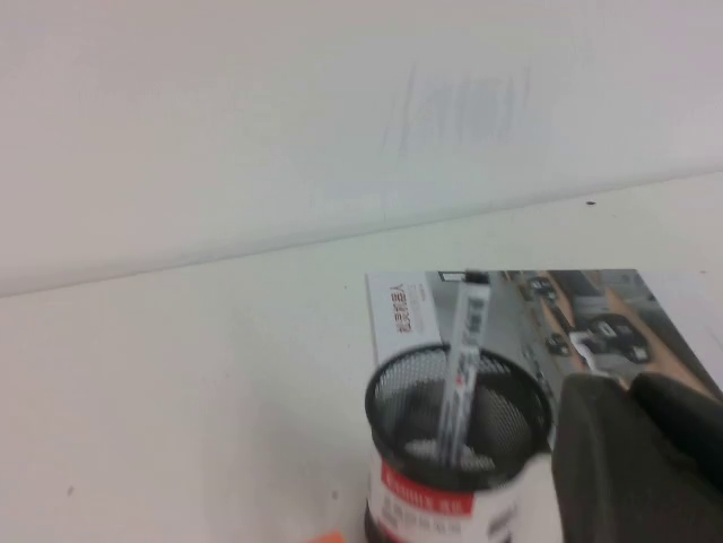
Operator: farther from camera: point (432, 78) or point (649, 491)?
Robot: Point (432, 78) is more distant.
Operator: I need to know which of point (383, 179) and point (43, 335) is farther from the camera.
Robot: Point (383, 179) sits farther back.
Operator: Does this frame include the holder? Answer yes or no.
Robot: Yes.
